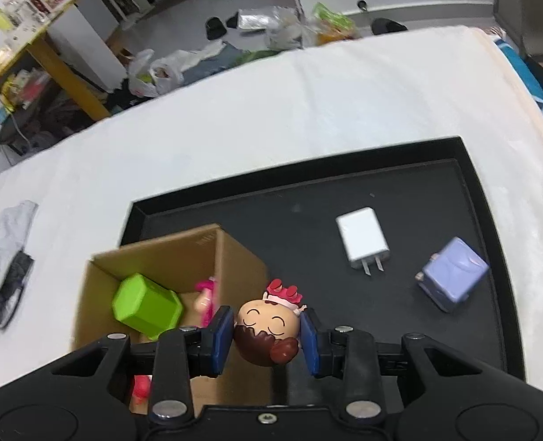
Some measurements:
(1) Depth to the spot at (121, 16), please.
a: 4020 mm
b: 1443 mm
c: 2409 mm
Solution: c
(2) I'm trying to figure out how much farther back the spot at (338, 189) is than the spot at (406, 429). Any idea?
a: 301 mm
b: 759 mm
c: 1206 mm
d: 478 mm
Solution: a
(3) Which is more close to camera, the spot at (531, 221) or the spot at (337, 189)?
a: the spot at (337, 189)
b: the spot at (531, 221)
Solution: b
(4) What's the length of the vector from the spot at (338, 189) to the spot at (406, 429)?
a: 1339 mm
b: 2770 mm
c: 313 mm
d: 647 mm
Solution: c
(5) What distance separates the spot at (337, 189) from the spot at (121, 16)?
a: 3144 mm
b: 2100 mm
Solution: a
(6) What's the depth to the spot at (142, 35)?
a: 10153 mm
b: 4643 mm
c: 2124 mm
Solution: c
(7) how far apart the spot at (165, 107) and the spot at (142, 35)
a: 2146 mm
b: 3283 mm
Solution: a
